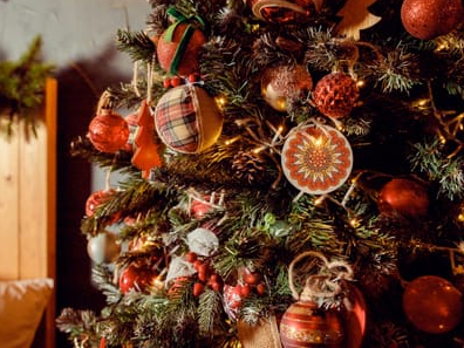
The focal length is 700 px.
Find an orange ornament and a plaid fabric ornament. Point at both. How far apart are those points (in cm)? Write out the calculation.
Orange ornament: pixel (145, 142), depth ≈ 93.9 cm
Plaid fabric ornament: pixel (188, 120), depth ≈ 83.2 cm
Difference in the image plane ≈ 6.0 cm
Depth difference = 93.9 - 83.2 = 10.7 cm
Straight-line distance = sqrt(difference in the image plane^2 + depth difference^2) = sqrt(6.0^2 + 10.7^2) = 12.3 cm
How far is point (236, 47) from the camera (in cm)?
85.6
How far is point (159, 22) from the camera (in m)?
0.90
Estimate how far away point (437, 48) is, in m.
0.84
